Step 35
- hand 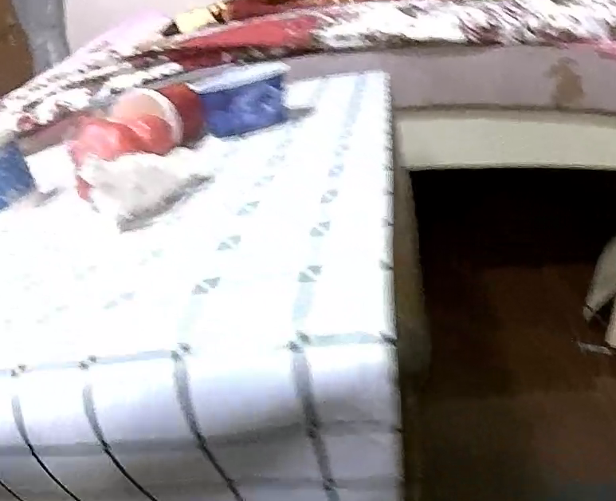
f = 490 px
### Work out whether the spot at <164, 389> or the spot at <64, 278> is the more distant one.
spot at <64, 278>

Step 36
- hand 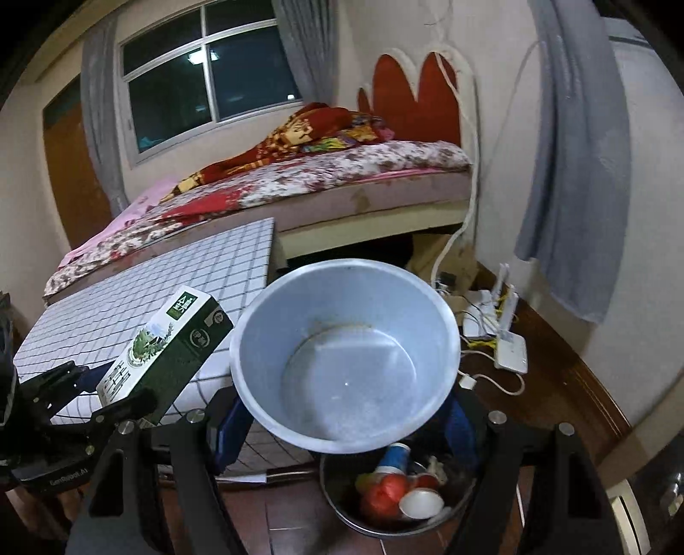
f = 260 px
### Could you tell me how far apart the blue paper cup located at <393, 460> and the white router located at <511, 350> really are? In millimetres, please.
493

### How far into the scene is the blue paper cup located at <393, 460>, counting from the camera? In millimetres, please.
413

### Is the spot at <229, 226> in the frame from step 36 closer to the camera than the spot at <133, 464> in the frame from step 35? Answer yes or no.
no

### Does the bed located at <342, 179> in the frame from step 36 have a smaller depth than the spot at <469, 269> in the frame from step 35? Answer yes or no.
yes

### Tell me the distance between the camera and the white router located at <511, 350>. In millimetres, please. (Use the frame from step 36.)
655

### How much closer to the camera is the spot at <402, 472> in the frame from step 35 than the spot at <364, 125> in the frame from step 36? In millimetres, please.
1104

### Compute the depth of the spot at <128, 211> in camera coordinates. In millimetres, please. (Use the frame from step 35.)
291

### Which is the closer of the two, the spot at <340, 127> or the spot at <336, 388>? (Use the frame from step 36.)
spot at <336, 388>

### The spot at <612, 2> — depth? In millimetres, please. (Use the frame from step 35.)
611

